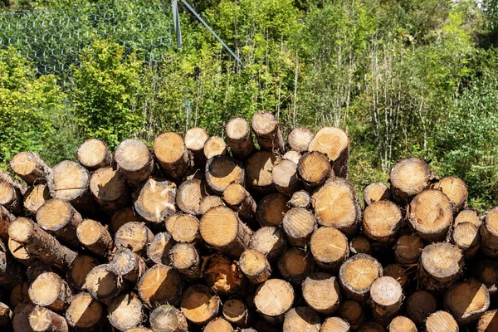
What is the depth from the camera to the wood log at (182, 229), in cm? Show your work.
Opposite edges: (165, 225), (199, 225)
Physical size across the line of sight ≈ 25.1 cm
Size in pixels = 199 - 165 = 34 px
Focal length ≈ 510 px
Distance = focal length * physical size / size in pixels = 510 * 25.1 / 34 = 376.5 cm
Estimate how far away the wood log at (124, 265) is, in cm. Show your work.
Opposite edges: (113, 255), (140, 276)
Physical size across the line of sight ≈ 24.9 cm
Size in pixels = sqrt((140 - 113)^2 + (276 - 255)^2) = 34 px
Distance = focal length * physical size / size in pixels = 510 * 24.9 / 34 = 373.5 cm
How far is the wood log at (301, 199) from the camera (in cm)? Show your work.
Opposite edges: (288, 201), (311, 201)
Physical size across the line of sight ≈ 16.1 cm
Size in pixels = 311 - 288 = 23 px
Distance = focal length * physical size / size in pixels = 510 * 16.1 / 23 = 357.0 cm
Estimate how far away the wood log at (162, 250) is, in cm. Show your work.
Opposite edges: (160, 232), (160, 264)
Physical size across the line of sight ≈ 24.1 cm
Size in pixels = 264 - 232 = 32 px
Distance = focal length * physical size / size in pixels = 510 * 24.1 / 32 = 384.1 cm
